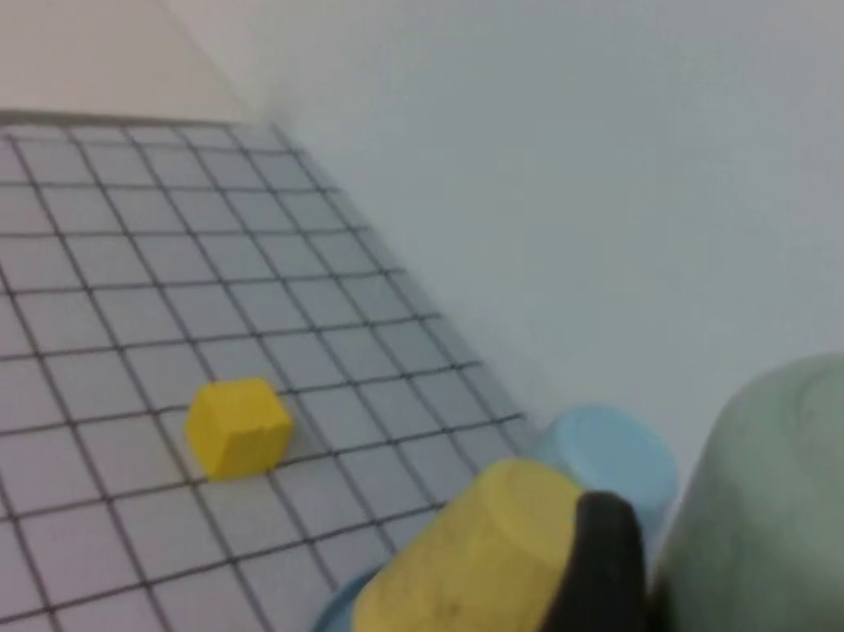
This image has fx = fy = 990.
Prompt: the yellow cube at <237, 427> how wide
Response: About 5.0 cm, judging by the image.

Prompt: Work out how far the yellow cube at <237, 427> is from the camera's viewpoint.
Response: Somewhere near 46.9 cm.

